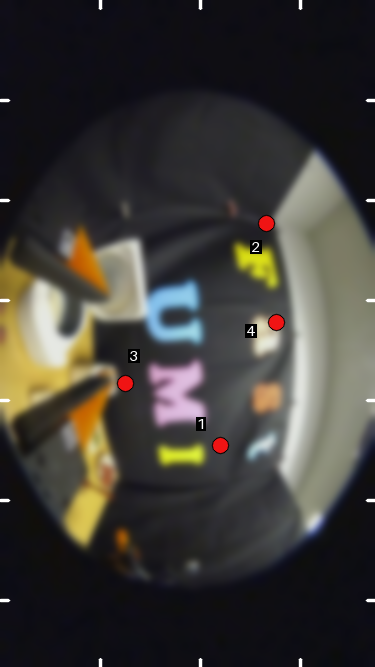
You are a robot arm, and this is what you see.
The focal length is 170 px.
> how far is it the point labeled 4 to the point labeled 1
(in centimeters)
86.8 centimeters
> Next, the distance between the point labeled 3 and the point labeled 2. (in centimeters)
153.6 centimeters
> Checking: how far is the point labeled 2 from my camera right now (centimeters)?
91.7 centimeters
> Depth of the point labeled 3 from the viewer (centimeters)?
81.6 centimeters
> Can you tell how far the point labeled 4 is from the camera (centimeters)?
91.2 centimeters
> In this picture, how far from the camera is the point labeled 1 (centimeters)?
82.9 centimeters
